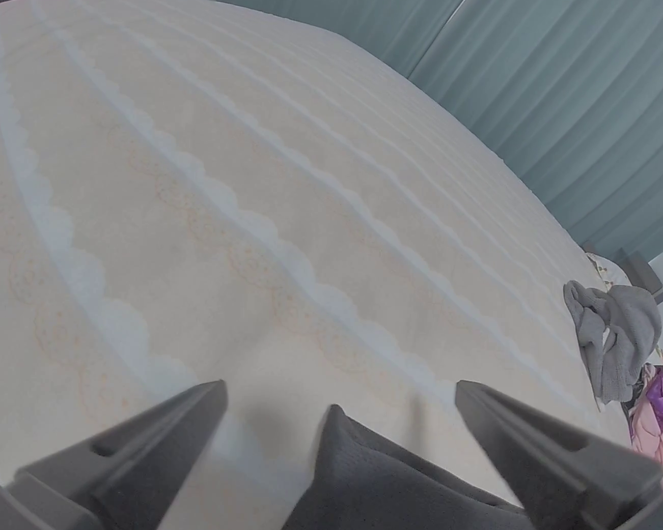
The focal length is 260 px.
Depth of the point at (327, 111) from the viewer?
26.5 cm
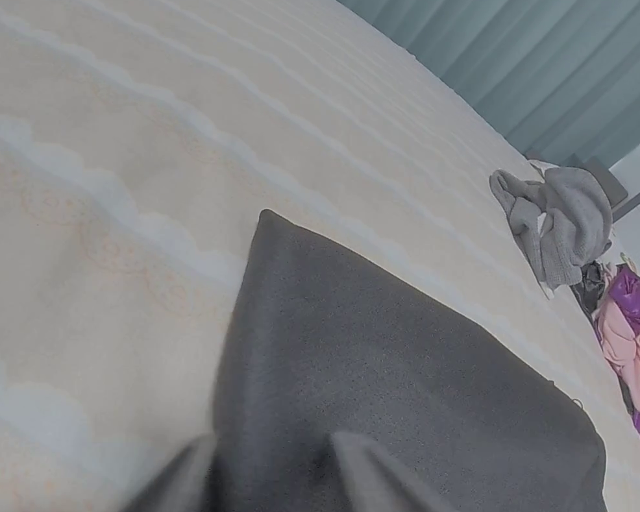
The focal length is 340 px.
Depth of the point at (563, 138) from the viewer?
136.4 cm
